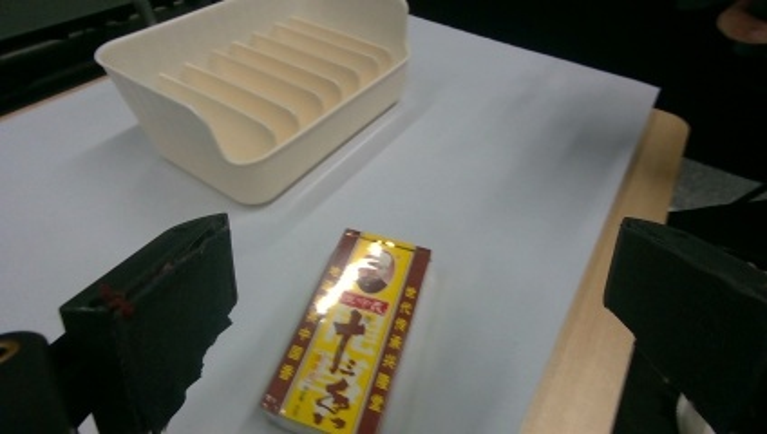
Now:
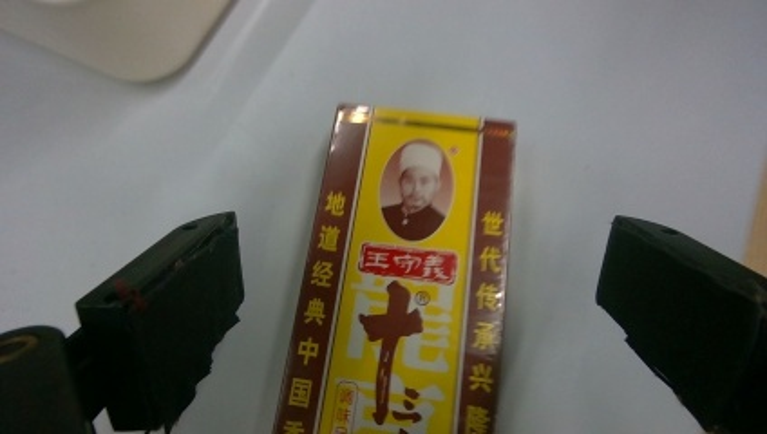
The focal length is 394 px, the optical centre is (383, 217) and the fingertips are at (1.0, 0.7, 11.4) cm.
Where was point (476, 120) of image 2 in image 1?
[413, 246]
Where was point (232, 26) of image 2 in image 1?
[301, 186]
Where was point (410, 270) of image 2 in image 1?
[364, 306]
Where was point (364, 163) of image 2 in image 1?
[352, 256]
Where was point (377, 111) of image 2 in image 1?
[364, 234]
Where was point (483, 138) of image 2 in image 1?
[414, 254]
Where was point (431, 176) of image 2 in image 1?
[384, 266]
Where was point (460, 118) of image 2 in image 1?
[405, 244]
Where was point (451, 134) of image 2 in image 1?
[399, 250]
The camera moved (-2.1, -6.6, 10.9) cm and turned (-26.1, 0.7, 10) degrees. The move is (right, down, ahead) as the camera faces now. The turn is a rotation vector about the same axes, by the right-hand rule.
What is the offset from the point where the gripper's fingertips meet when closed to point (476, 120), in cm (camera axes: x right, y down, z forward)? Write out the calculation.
Same point in image 1: (413, 246)
Lens distortion: small
With the camera's turn undone = (413, 246) rotated by (26.1, -0.7, -10) degrees = (398, 54)
Parallax in x = 398 − 476 = -78 px
Pixels from centre = 398 − 383 = 15 px
Depth = (focal length × move right − pixels from centre × move ahead) ÷ parallax = (394 × (-2.1) − 15 × 10.9) ÷ (-78) = (-827.4 − 163.5) ÷ (-78) = -990.9 ÷ (-78) = 12.7 cm
Right of the camera = (x − centre x) × depth ÷ focal length = (476 − 383) × 12.7 ÷ 394 = 3.0 cm
Down from the camera = (y − centre y) × depth ÷ focal length = (120 − 217) × 12.7 ÷ 394 = -3.1 cm
From the fingertips = (right, down, depth) − fingertips = (3.0, -3.1, 12.7) − (1.0, 0.7, 11.4) = (2.0, -3.8, 1.3) cm
Between the fingers? no
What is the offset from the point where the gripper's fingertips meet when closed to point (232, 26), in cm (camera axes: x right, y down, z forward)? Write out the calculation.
Same point in image 1: (301, 186)
Lens distortion: small
With the camera's turn undone = (301, 186) rotated by (26.1, -0.7, -10) degrees = (261, 4)
Parallax in x = 261 − 232 = 29 px
Pixels from centre = 261 − 383 = -122 px
Depth = (focal length × move right − pixels from centre × move ahead) ÷ parallax = (394 × (-2.1) − (-122) × 10.9) ÷ 29 = (-827.4 − (-1329.8)) ÷ 29 = 502.4 ÷ 29 = 17.3 cm
Right of the camera = (x − centre x) × depth ÷ focal length = (232 − 383) × 17.3 ÷ 394 = -6.6 cm
Down from the camera = (y − centre y) × depth ÷ focal length = (26 − 217) × 17.3 ÷ 394 = -8.4 cm
From the fingertips = (right, down, depth) − fingertips = (-6.6, -8.4, 17.3) − (1.0, 0.7, 11.4) = (-7.6, -9.1, 5.9) cm
Between the fingers? no
